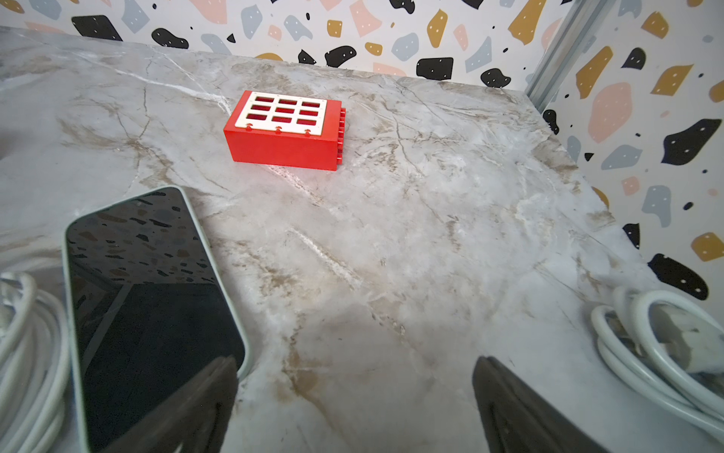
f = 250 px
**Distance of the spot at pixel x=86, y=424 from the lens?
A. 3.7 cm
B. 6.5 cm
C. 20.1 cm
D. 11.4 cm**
D

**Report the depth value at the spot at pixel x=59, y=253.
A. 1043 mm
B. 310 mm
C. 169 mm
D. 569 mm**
C

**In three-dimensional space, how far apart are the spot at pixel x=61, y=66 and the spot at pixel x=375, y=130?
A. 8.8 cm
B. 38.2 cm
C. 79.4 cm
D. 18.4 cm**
B

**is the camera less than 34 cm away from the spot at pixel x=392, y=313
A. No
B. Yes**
B

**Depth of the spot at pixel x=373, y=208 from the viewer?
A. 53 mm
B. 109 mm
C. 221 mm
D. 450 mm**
C

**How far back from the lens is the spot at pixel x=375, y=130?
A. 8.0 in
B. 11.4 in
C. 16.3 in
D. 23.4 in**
B

